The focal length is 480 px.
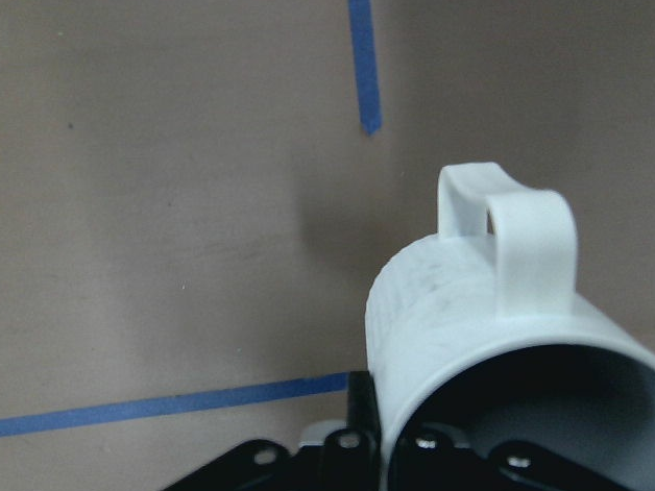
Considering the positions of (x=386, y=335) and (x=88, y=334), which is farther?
(x=88, y=334)

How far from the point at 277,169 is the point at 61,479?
213 mm

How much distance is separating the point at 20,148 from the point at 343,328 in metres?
0.185

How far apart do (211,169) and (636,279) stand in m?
0.231

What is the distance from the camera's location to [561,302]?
13.7cm

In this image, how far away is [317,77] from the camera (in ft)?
0.765

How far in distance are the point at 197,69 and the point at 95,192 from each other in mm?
80

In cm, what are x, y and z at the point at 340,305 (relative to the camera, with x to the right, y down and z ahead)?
(0.7, 3.2, 25.6)

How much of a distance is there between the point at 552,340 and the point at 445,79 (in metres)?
0.147

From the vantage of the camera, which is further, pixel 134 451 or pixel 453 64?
pixel 134 451

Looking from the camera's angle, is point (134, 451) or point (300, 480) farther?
point (134, 451)

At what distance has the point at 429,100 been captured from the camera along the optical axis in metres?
0.235

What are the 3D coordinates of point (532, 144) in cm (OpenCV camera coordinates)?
(10.2, -5.1, 24.0)

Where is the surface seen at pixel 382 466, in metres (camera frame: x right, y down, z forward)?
(0.014, 0.055, 0.121)

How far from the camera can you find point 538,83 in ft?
0.771

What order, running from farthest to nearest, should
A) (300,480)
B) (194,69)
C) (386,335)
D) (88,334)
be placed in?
(88,334), (194,69), (386,335), (300,480)

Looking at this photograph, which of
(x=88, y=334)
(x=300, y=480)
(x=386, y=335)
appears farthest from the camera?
(x=88, y=334)

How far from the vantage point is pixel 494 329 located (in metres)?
0.133

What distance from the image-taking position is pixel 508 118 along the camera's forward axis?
0.238 metres

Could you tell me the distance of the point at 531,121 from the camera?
0.238m

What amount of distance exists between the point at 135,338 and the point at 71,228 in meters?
0.066

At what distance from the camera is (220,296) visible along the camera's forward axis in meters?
0.255

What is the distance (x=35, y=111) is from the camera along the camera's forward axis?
0.234 m
